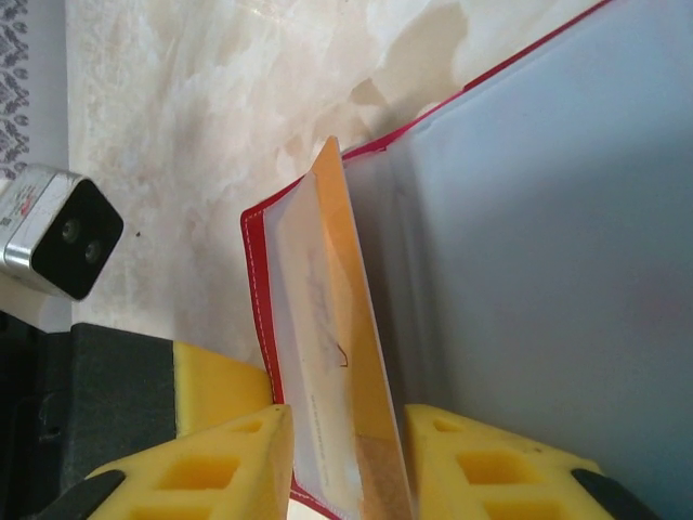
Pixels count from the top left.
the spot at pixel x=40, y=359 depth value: 137 mm
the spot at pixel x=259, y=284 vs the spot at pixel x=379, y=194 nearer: the spot at pixel x=379, y=194
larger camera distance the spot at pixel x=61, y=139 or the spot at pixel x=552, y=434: the spot at pixel x=61, y=139
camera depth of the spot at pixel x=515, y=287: 89 mm
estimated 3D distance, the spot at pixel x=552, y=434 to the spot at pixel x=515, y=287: 30 mm
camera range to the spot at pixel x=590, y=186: 78 mm
